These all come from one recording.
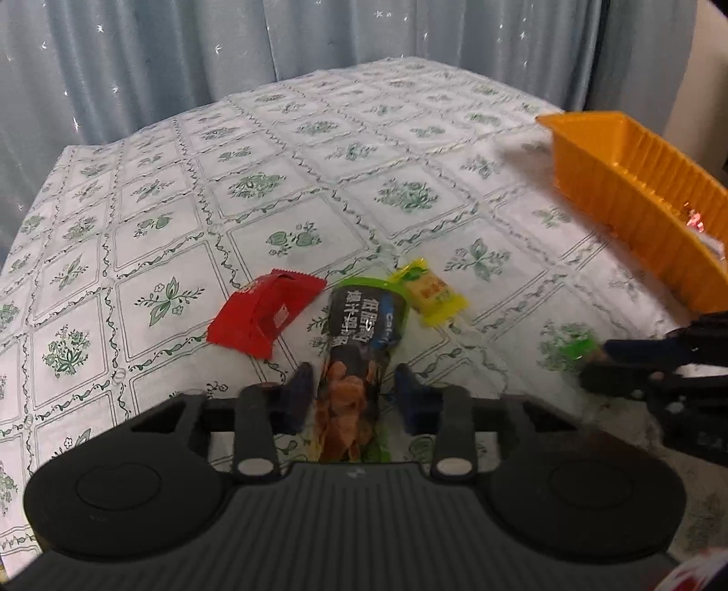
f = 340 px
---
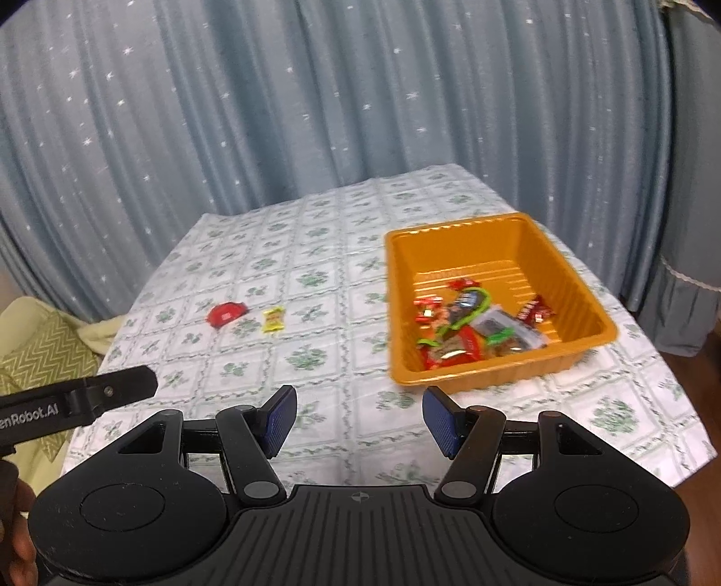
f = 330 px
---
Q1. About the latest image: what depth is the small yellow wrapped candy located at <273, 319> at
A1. The camera is separated from the small yellow wrapped candy located at <273, 319> by 469 mm.

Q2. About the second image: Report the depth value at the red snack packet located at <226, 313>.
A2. Looking through the camera, the red snack packet located at <226, 313> is about 501 mm away.

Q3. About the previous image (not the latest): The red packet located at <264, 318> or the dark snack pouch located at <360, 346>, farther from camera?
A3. Looking at the red packet located at <264, 318> and the dark snack pouch located at <360, 346>, the one further back is the red packet.

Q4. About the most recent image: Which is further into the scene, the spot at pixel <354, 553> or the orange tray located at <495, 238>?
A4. When the spot at pixel <354, 553> and the orange tray located at <495, 238> are compared by camera distance, the farther is the orange tray located at <495, 238>.

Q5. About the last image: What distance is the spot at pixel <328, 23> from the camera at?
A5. The estimated depth of the spot at pixel <328, 23> from the camera is 628 mm.

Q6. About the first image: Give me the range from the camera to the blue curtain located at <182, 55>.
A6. From the lens, the blue curtain located at <182, 55> is about 465 mm away.

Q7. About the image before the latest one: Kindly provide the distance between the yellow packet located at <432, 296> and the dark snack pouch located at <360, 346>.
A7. Measured point to point, the yellow packet located at <432, 296> and the dark snack pouch located at <360, 346> are 65 mm apart.

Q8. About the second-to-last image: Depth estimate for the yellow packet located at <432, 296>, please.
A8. The distance between the lens and the yellow packet located at <432, 296> is 200 mm.

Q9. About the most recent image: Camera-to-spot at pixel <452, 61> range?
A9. The range from the camera to the spot at pixel <452, 61> is 727 mm.

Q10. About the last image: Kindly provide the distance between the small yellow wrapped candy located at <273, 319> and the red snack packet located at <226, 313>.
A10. The Euclidean distance from the small yellow wrapped candy located at <273, 319> to the red snack packet located at <226, 313> measures 93 mm.

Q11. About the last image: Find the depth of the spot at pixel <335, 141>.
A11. From the lens, the spot at pixel <335, 141> is about 840 mm away.

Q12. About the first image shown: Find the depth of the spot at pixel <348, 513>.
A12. The spot at pixel <348, 513> has a depth from the camera of 49 mm.

